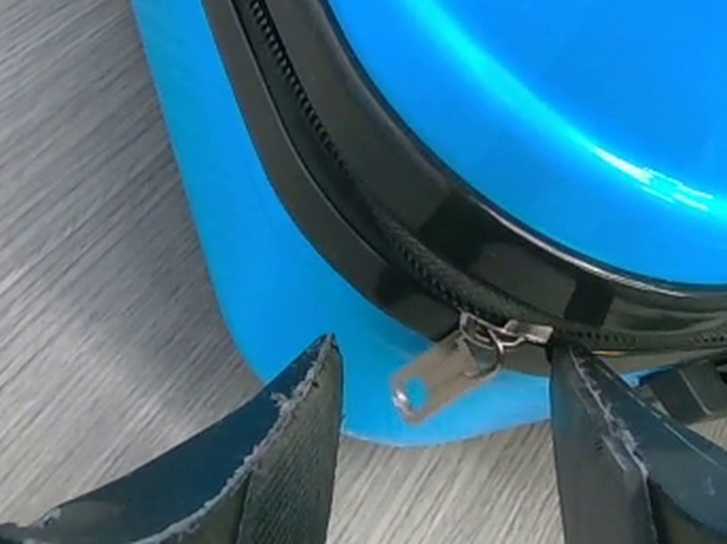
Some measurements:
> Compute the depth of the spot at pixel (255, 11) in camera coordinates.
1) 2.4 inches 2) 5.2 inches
2
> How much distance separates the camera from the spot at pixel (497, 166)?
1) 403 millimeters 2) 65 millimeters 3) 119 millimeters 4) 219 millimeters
3
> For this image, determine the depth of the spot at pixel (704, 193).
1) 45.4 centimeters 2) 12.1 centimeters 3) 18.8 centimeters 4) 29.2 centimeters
2
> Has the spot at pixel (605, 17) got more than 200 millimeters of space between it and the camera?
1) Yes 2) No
2
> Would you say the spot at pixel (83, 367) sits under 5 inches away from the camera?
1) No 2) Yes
1
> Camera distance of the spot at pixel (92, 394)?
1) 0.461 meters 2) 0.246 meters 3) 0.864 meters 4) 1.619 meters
2
